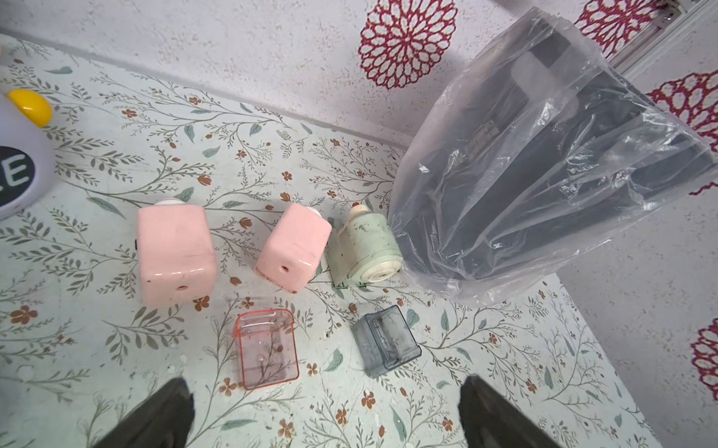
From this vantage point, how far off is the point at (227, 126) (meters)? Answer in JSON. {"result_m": 0.402}
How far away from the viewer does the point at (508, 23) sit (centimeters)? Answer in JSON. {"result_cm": 52.0}
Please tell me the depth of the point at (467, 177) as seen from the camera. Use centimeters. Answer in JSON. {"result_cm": 31.5}
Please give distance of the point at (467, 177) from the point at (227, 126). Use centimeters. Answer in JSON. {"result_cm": 32.8}
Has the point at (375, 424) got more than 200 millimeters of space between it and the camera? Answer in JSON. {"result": true}
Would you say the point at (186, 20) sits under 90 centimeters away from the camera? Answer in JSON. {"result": true}
